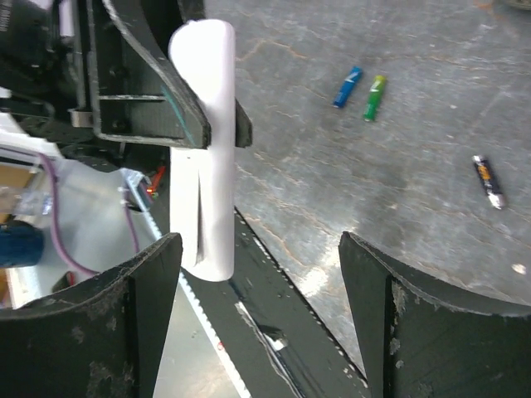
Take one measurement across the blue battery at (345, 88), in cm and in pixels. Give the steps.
Physical size ~ 4.2 cm
Edges: (336, 106), (358, 68)
Size in the image = sqrt((358 - 336)**2 + (106 - 68)**2) = 44 px
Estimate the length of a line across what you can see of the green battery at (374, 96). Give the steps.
Physical size ~ 4.3 cm
Edges: (367, 120), (381, 76)
Size in the image = sqrt((381 - 367)**2 + (120 - 76)**2) = 46 px
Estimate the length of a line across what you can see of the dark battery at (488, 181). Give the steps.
Physical size ~ 4.3 cm
Edges: (478, 155), (500, 208)
Size in the image = sqrt((500 - 478)**2 + (208 - 155)**2) = 57 px
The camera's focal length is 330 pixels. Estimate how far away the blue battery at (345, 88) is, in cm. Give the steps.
Distance = focal length * physical size / size in the image = 330 * 4.2 / 44 = 31.5 cm
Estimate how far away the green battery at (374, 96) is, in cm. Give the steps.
Distance = focal length * physical size / size in the image = 330 * 4.3 / 46 = 30.8 cm
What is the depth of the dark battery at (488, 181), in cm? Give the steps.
Distance = focal length * physical size / size in the image = 330 * 4.3 / 57 = 24.9 cm
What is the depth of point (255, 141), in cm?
39.1
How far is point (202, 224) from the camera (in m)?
0.176
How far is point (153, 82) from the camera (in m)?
0.174
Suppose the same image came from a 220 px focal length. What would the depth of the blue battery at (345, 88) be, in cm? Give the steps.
Distance = focal length * physical size / size in the image = 220 * 4.2 / 44 = 21.0 cm
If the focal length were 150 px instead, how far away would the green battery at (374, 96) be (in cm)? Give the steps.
Distance = focal length * physical size / size in the image = 150 * 4.3 / 46 = 14.0 cm
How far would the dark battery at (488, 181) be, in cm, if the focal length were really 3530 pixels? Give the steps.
Distance = focal length * physical size / size in the image = 3530 * 4.3 / 57 = 266.3 cm
